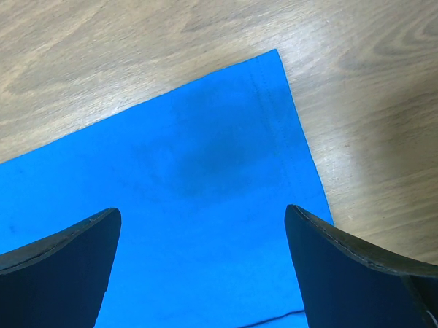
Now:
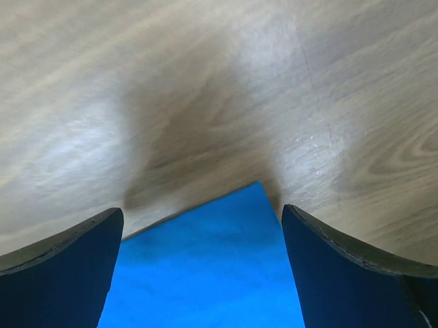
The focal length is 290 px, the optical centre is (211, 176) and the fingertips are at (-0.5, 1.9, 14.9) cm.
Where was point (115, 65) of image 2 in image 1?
out of view
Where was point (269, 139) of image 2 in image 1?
[289, 12]
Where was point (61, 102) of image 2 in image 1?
out of view
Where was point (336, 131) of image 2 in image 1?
[347, 9]
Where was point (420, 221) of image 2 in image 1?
[417, 107]
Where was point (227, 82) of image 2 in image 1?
out of view
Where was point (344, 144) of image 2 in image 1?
[353, 22]
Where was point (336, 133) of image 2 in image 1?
[347, 10]
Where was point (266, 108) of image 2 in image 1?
out of view
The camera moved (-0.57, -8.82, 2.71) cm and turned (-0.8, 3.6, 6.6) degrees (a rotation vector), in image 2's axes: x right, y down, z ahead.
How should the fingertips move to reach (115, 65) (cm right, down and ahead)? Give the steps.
In image 1: out of view, so can't triangulate
Depth by eye ≈ 13.5 cm
Right of the camera = (x − centre x) × depth ÷ focal length = (115 − 211) × 13.5 ÷ 290 = -4.5 cm
Down from the camera = (y − centre y) × depth ÷ focal length = (65 − 176) × 13.5 ÷ 290 = -5.2 cm
Offset = (right, down, depth) − fingertips = (-4.5, -5.2, 13.5) − (-0.5, 1.9, 14.9) = (-4.0, -7.1, -1.4) cm
Between the fingers? no
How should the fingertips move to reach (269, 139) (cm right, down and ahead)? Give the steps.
In image 1: (289, 12)
Lens distortion: small
With the camera's turn undone = (289, 12) rotated by (0.8, -3.6, -6.6) degrees = (251, 2)
Shift in y = 2 − 139 = -137 px
Pixels from centre = 2 − 176 = -174 px
Depth = (focal length × move down − pixels from centre × move ahead) ÷ shift = (290 × (-8.82) − (-174) × 2.71) ÷ (-137) = (-2557.8 − (-471.54)) ÷ (-137) = -2086.26 ÷ (-137) = 15.2 cm
Right of the camera = (x − centre x) × depth ÷ focal length = (269 − 211) × 15.2 ÷ 290 = 3.0 cm
Down from the camera = (y − centre y) × depth ÷ focal length = (139 − 176) × 15.2 ÷ 290 = -1.9 cm
Offset = (right, down, depth) − fingertips = (3.0, -1.9, 15.2) − (-0.5, 1.9, 14.9) = (3.5, -3.8, 0.3) cm
Between the fingers? no
